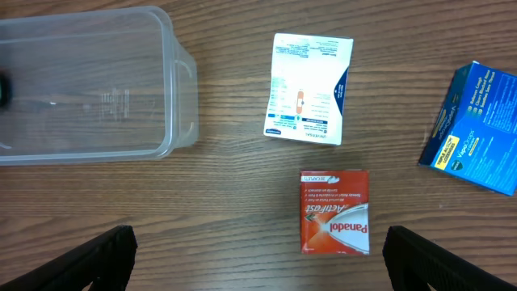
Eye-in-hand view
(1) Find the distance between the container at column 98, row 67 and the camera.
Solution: 13.3 inches.
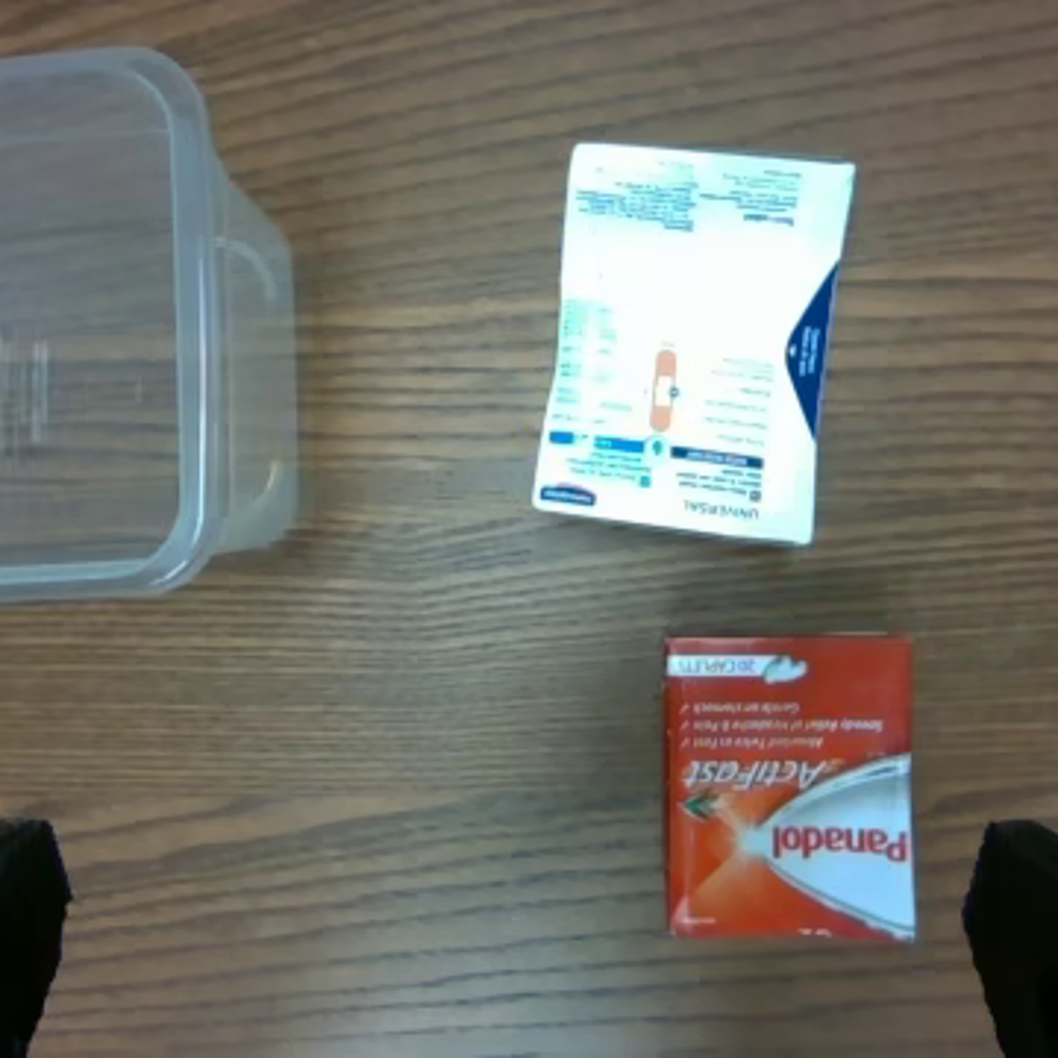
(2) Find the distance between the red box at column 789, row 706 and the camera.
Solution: 10.8 inches.
